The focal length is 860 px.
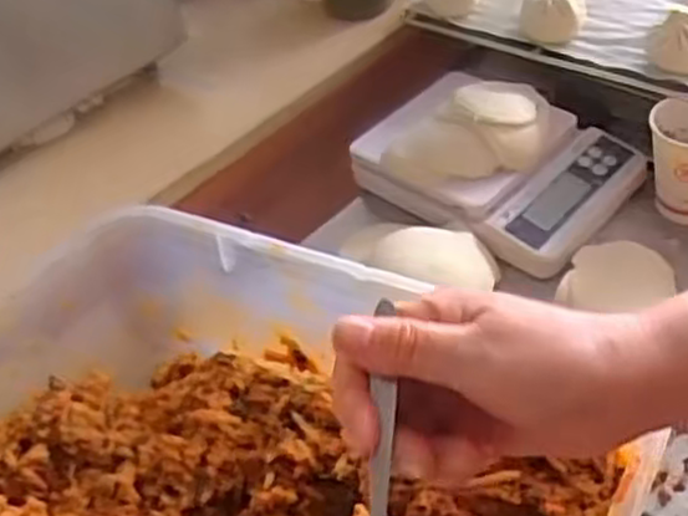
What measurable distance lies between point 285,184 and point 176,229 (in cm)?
25.7

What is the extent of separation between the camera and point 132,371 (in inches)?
26.43

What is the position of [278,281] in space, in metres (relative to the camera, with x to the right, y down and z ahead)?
(-0.037, 0.013, 0.566)

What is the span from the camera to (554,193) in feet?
2.216

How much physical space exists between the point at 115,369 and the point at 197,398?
0.113 m

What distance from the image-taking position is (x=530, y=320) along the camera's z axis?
1.073 ft

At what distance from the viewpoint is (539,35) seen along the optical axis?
726mm

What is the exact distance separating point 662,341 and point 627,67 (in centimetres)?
42.5

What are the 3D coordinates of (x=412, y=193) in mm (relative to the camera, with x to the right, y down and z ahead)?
(60, -54, 721)

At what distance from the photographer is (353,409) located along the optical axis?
1.102 ft

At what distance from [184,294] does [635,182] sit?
0.359 metres

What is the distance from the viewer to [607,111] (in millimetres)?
766

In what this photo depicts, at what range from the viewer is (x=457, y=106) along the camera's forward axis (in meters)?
0.707

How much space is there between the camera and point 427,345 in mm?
331

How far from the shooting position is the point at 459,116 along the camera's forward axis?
0.701m

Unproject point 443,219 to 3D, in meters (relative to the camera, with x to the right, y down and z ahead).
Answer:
(0.084, -0.032, 0.706)

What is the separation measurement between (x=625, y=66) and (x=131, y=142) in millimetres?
451
